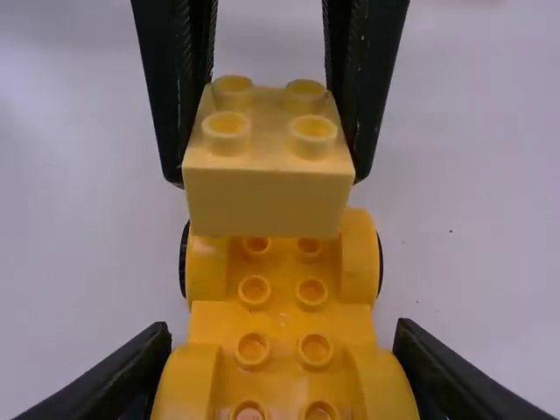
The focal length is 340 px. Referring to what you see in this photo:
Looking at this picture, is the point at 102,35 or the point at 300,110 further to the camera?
the point at 102,35

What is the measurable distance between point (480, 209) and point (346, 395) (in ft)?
0.384

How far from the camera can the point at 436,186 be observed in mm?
167

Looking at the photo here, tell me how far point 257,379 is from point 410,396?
3.7 cm

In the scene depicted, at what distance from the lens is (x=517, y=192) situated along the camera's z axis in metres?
0.168

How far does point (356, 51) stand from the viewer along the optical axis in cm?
6.8

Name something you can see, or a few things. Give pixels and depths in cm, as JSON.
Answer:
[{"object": "pale yellow block", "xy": [267, 201], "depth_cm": 7.5}]

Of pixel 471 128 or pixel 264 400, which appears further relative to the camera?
pixel 471 128

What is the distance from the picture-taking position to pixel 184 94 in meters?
0.068

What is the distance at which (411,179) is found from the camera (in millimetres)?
169

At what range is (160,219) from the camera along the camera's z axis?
5.68 inches

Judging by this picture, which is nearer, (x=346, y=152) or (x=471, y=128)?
(x=346, y=152)

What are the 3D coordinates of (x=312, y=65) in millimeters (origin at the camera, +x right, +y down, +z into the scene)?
(22, -105, 241)

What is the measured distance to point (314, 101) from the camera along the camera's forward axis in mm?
82

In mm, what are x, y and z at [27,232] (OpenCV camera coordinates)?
(-102, 7, 136)

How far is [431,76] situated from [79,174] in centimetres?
23.0

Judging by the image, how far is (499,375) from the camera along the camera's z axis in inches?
4.36

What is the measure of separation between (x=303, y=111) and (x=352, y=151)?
17 millimetres
